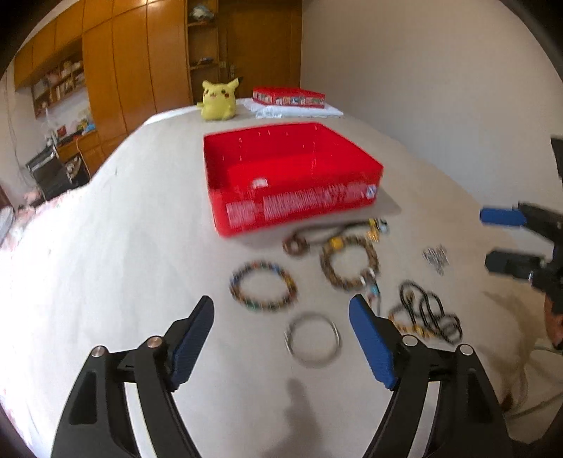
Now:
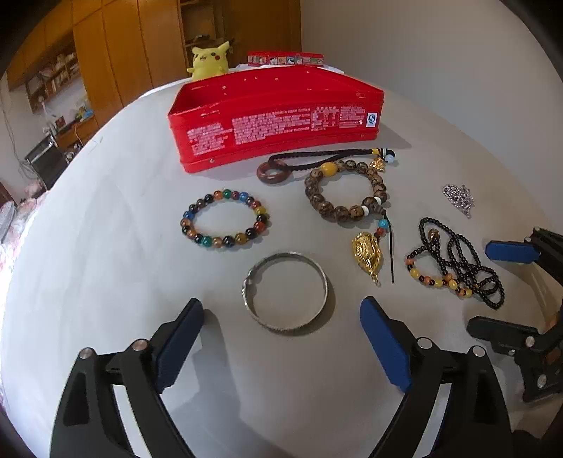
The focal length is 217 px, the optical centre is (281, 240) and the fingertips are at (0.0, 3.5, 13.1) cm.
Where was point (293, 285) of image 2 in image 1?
[317, 336]
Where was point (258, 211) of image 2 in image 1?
[289, 282]
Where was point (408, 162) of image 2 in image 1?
[397, 229]
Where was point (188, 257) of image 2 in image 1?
[241, 316]
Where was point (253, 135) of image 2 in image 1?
[278, 212]
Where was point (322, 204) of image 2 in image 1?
[333, 275]
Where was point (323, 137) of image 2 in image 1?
[332, 209]
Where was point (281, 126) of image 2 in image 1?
[301, 204]
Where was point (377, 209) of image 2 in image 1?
[371, 279]
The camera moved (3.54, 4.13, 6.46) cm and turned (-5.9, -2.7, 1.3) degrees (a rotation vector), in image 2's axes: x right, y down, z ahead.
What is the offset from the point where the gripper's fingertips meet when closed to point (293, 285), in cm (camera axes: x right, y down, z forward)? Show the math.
In image 1: (317, 336)
Lens distortion: too large to triangulate
Estimated depth ~ 12.3 cm
Right of the camera = (x - centre x) * depth / focal length = (293 - 281) * 12.3 / 217 = 0.7 cm
Down from the camera = (y - centre y) * depth / focal length = (285 - 240) * 12.3 / 217 = 2.6 cm
From the fingertips = (right, down, depth) - fingertips = (0.7, 2.6, 12.3) - (0.0, 3.5, 13.1) = (0.7, -0.9, -0.8) cm
Would closing now pinch that exact spot? maybe
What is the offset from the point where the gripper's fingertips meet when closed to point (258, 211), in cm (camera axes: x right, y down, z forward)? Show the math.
In image 1: (289, 282)
Lens distortion: small
Without the rotation = (289, 282) rotated by (5.9, 2.7, -1.3) degrees = (300, 259)
Parallax in y = 259 - 211 = 48 px
Pixels from centre = 259 - 240 = 19 px
Depth = (focal length * move down - pixels from centre * move ahead) / parallax = (217 * 4.13 - 19 * 6.46) / 48 = (896.21 - 122.74) / 48 = 773.47 / 48 = 16.1 cm
Right of the camera = (x - centre x) * depth / focal length = (258 - 281) * 16.1 / 217 = -1.7 cm
Down from the camera = (y - centre y) * depth / focal length = (211 - 240) * 16.1 / 217 = -2.2 cm
From the fingertips = (right, down, depth) - fingertips = (-1.7, -2.2, 16.1) - (0.0, 3.5, 13.1) = (-1.7, -5.7, 3.0) cm
Would closing now pinch that exact spot? no
